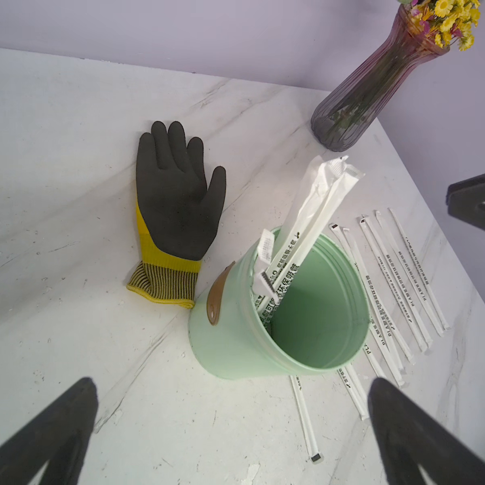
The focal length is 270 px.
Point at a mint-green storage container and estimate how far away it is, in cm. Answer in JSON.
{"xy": [321, 317], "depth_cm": 25.3}
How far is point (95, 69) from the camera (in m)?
0.393
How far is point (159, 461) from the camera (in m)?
0.250
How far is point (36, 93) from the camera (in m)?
0.340
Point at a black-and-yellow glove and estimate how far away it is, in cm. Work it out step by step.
Location: (178, 206)
Endpoints: (171, 303), (184, 132)
Size in the image = sqrt((184 - 171)**2 + (303 - 132)**2) = 171 px
True size ~ 22.4 cm
Depth = focal length * true size / size in the image = 270 * 22.4 / 171 = 35.4 cm
